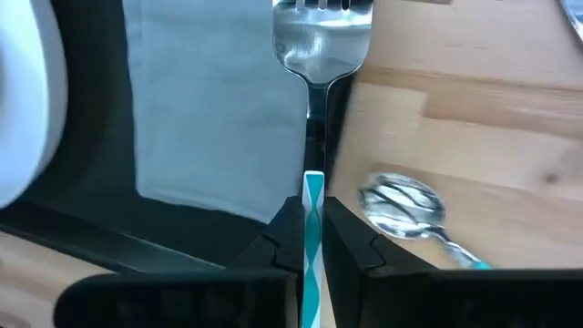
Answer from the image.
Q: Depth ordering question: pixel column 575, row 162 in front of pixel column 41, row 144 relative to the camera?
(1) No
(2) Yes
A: (2)
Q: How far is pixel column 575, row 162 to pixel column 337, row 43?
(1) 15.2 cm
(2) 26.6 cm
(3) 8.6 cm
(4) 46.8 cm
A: (1)
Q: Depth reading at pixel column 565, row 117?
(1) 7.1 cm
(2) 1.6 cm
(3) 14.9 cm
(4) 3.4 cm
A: (3)
